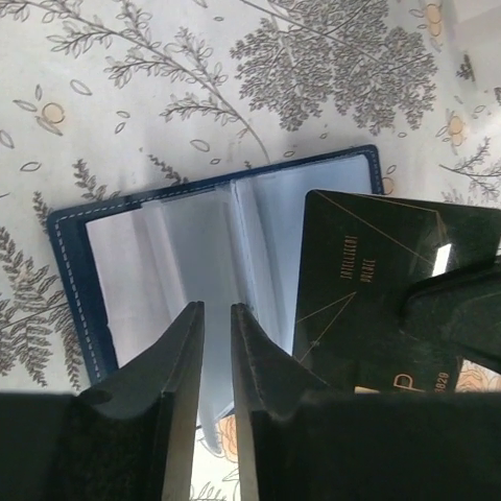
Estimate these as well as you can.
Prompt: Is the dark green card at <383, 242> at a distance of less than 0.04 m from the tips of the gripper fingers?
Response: no

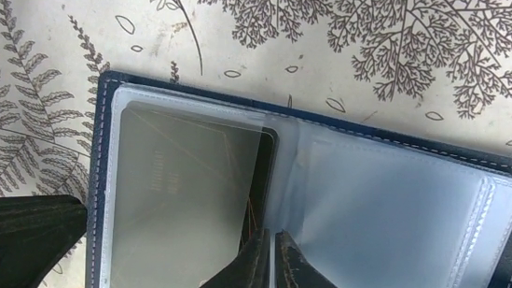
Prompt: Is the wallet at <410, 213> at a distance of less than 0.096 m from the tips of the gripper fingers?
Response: yes

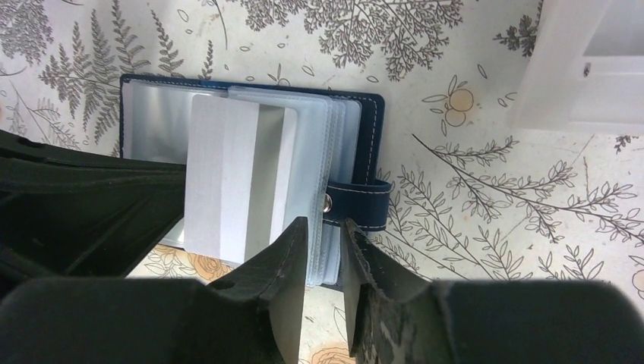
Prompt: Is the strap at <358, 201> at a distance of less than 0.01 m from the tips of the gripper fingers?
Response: no

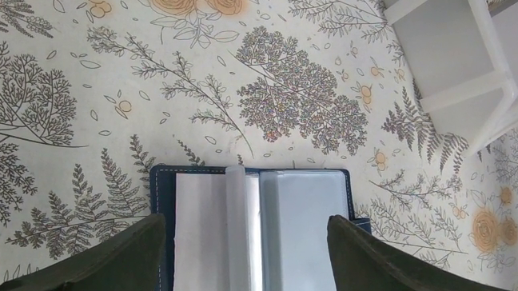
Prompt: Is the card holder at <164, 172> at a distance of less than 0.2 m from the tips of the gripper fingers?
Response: yes

